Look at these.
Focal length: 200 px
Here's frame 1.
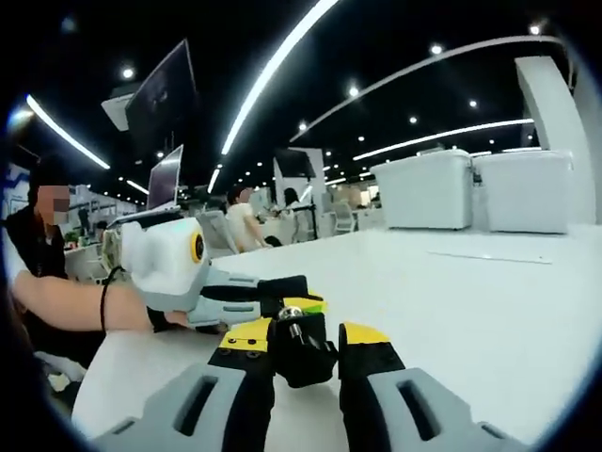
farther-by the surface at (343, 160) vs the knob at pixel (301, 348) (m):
4.82
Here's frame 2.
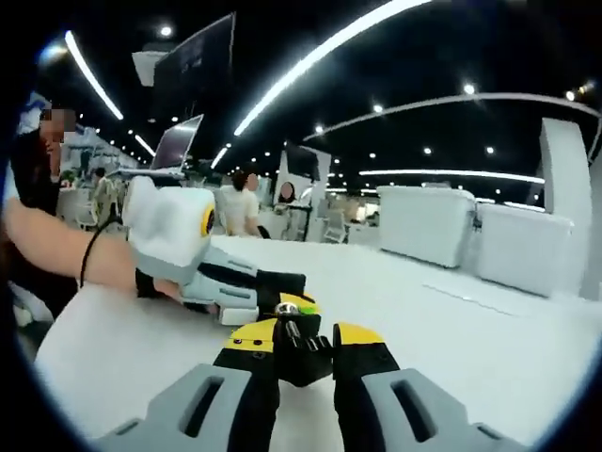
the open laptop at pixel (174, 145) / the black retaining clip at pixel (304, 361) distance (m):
0.87
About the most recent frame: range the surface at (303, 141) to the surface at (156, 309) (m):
5.11
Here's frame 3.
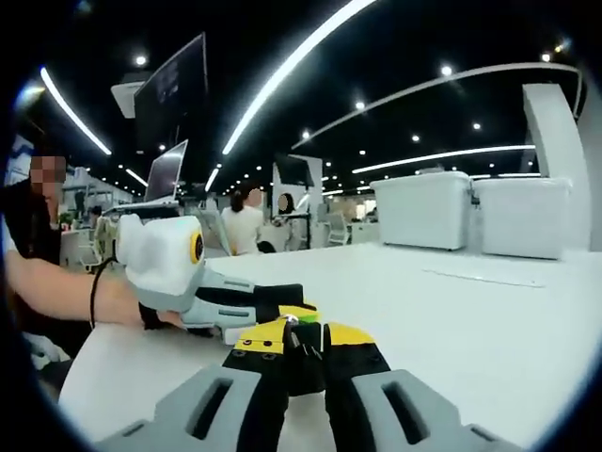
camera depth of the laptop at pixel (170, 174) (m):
0.61
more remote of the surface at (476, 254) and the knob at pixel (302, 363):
surface at (476, 254)
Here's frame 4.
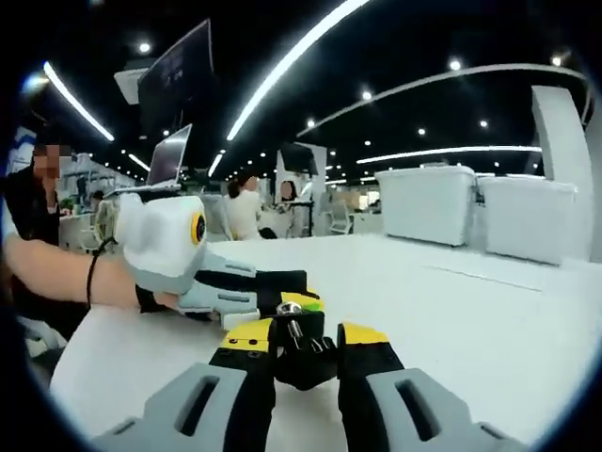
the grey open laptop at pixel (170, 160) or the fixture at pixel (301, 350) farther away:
grey open laptop
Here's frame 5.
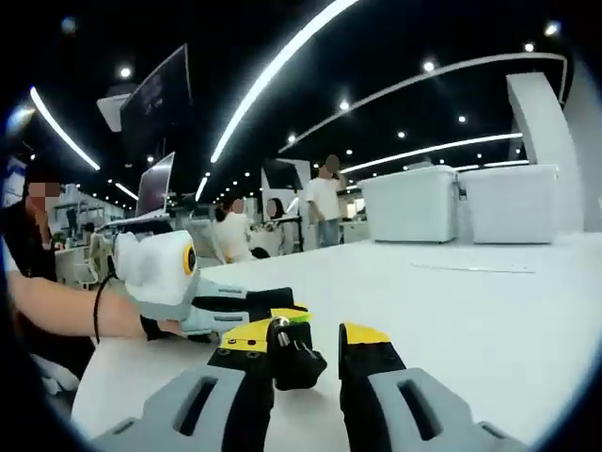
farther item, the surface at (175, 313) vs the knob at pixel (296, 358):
surface at (175, 313)
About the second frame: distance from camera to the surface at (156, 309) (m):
0.14
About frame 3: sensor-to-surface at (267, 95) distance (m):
2.24
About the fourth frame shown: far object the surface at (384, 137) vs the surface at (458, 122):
surface at (384, 137)
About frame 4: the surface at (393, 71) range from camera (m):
2.05
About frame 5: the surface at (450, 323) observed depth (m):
0.15
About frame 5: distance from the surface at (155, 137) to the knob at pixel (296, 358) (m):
0.95
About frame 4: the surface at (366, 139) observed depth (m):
4.50
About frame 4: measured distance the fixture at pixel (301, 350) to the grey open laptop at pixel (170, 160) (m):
0.82
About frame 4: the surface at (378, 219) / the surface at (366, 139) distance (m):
2.77
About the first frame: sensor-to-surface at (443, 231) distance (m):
0.60
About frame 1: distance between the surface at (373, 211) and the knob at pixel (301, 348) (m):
3.01
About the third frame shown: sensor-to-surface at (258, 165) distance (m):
5.07
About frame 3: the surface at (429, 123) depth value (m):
3.08
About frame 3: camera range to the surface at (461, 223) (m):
0.54
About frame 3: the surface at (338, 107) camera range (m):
3.05
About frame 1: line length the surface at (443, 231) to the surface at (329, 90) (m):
3.18
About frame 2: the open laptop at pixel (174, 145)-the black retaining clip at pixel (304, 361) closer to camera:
black retaining clip
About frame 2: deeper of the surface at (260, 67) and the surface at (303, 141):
surface at (303, 141)
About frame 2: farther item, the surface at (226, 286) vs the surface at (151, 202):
surface at (226, 286)
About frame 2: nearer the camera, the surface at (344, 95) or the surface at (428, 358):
surface at (428, 358)
